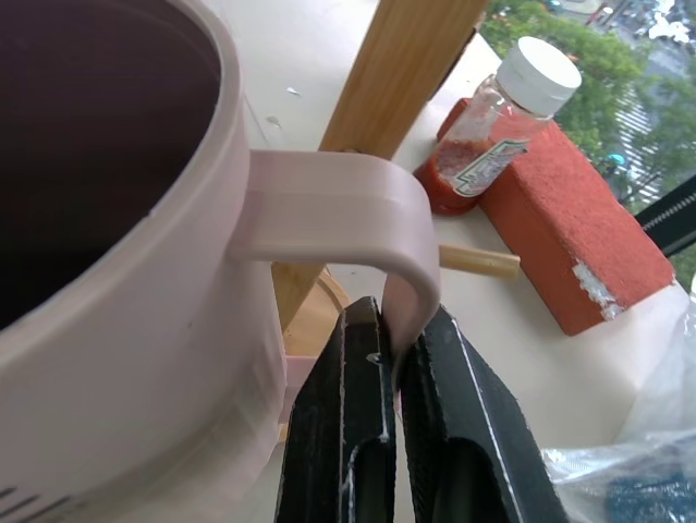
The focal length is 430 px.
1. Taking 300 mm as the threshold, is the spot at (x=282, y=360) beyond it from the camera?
No.
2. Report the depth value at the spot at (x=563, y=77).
286 mm.
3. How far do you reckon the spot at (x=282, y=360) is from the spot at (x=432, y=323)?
55 mm.
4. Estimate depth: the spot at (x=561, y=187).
363 mm.
